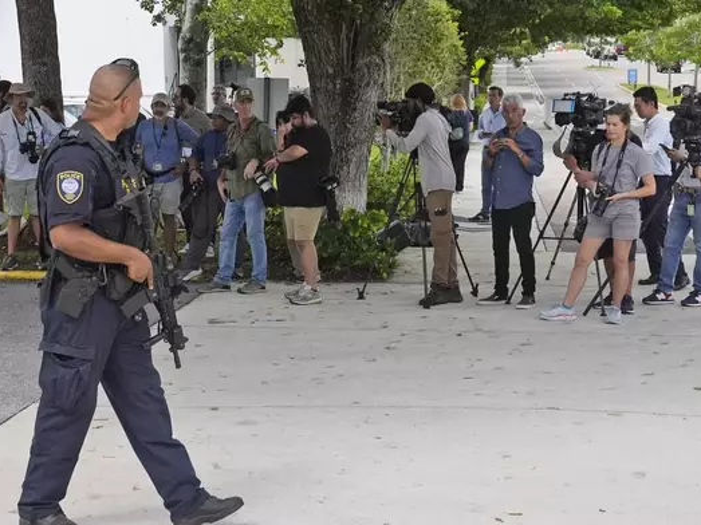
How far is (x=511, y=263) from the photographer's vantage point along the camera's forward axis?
11.7 m

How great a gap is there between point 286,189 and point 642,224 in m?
2.89

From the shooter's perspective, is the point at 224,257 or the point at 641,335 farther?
the point at 224,257

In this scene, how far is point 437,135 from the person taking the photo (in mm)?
9294

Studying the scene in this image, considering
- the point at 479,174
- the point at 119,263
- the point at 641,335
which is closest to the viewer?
the point at 119,263

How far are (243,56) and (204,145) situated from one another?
19839 mm

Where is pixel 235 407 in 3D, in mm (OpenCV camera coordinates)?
(-657, 828, 6613)

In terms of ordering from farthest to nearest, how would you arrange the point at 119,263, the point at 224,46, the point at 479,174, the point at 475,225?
the point at 224,46 → the point at 479,174 → the point at 475,225 → the point at 119,263

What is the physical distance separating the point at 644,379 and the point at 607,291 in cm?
281

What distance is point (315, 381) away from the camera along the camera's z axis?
7.18 m

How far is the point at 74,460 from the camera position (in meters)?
4.57

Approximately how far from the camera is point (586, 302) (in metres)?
9.69

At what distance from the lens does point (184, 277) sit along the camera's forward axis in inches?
421

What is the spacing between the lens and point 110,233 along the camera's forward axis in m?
4.42

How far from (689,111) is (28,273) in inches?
239

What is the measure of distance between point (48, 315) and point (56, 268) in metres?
0.18

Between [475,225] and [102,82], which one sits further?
[475,225]

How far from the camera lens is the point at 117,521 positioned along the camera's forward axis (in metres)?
4.91

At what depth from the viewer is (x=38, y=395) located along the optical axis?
6.96m

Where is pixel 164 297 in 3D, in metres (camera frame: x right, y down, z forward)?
(-0.74, 0.14, 4.62)

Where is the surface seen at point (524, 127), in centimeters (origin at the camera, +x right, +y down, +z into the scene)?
(141, -109, 942)

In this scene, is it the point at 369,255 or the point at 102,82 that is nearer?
the point at 102,82

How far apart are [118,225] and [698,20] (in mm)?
59759
